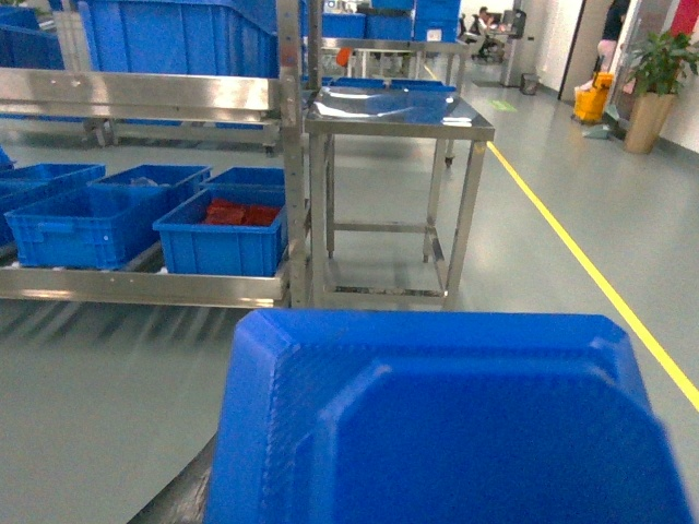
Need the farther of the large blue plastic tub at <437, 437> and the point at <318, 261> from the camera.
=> The more distant is the point at <318, 261>.
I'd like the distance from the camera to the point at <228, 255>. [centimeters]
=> Close to 130 cm.
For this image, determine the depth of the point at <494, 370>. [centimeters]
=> I'd estimate 7 cm.
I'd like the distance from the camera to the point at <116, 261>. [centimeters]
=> 134 cm from the camera.
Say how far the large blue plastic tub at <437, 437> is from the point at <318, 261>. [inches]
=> About 58 in apart.
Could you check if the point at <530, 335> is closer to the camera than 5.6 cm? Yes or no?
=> No.
